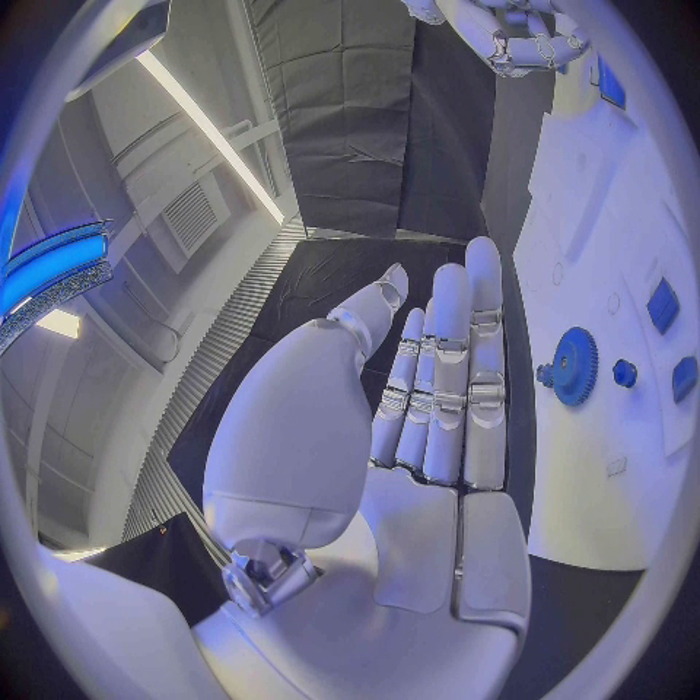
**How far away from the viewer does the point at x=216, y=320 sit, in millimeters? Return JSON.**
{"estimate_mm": 1245}

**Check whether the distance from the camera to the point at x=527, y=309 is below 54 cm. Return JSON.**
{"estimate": true}

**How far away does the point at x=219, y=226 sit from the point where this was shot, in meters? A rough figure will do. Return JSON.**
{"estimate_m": 1.69}

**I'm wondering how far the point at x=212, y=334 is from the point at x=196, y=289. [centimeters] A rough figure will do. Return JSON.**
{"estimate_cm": 62}

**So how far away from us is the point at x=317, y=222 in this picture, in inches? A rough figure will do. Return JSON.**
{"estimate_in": 54}

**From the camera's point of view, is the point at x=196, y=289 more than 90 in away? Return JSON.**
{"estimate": false}

